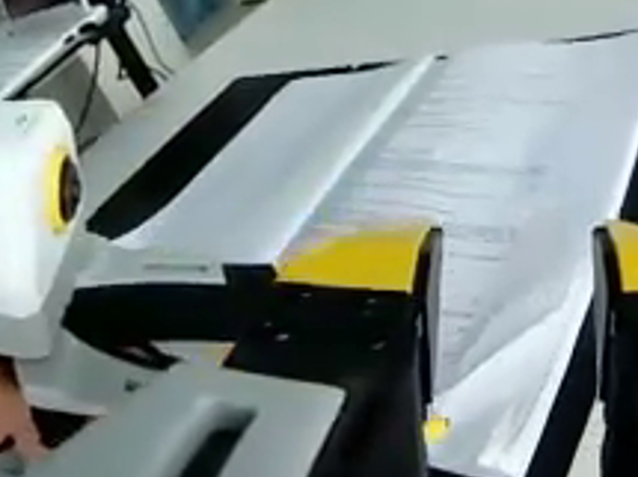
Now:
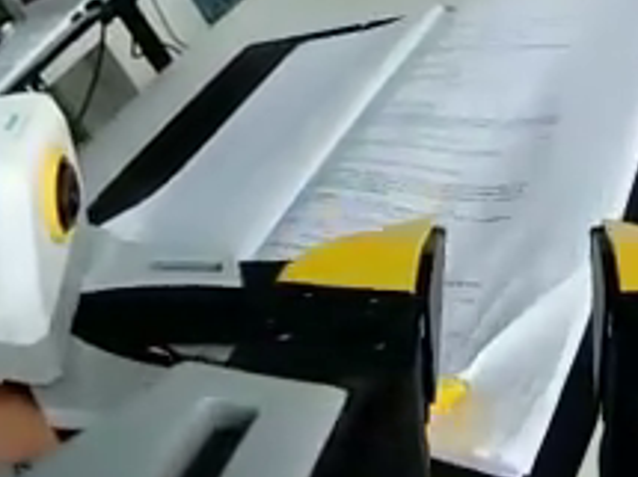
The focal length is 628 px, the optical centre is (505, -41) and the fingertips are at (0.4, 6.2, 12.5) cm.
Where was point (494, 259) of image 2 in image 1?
[485, 292]
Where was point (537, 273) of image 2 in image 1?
[528, 304]
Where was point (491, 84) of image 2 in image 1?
[481, 134]
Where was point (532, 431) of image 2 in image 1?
[525, 442]
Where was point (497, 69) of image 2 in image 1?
[487, 121]
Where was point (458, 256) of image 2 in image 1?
[452, 283]
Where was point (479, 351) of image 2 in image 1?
[473, 369]
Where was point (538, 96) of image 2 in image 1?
[527, 148]
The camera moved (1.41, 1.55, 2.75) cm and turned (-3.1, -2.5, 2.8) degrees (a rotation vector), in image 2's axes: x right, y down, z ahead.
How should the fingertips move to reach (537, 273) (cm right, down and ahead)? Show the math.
Same point in image 1: (528, 304)
Lens distortion: large, but it mostly cancels out here
Corrected for the turn = (528, 304) rotated by (3.1, 2.5, -2.8) degrees = (570, 260)
Disparity in x = 570 - 537 = 33 px
Pixels from centre = 570 - 505 = 65 px
Depth = (focal length × move right - pixels from centre × move ahead) / disparity = (628 × 1.41 - 65 × 2.75) / 33 = (885.48 - 178.75) / 33 = 706.73 / 33 = 21.4 cm
Right of the camera ≈ 1.2 cm
Down from the camera ≈ 11.7 cm
Offset = (right, down, depth) - fingertips = (1.2, 11.7, 21.4) - (0.4, 6.2, 12.5) = (0.8, 5.5, 8.9) cm
Is that point where the fingertips would close? no
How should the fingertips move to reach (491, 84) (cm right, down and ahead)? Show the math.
Same point in image 1: (481, 134)
Lens distortion: small
Corrected for the turn = (481, 134) rotated by (3.1, 2.5, -2.8) degrees = (516, 98)
Disparity in x = 516 - 491 = 25 px
Pixels from centre = 516 - 505 = 11 px
Depth = (focal length × move right - pixels from centre × move ahead) / disparity = (628 × 1.41 - 11 × 2.75) / 25 = (885.48 - 30.25) / 25 = 855.23 / 25 = 34.2 cm
Right of the camera = (x - centre x) × depth / focal length = (491 - 505) × 34.2 / 628 = -0.8 cm
Down from the camera = (y - centre y) × depth / focal length = (84 - (-41)) × 34.2 / 628 = 6.8 cm
Offset = (right, down, depth) - fingertips = (-0.8, 6.8, 34.2) - (0.4, 6.2, 12.5) = (-1.2, 0.6, 21.7) cm
Is that point where the fingertips would close? no
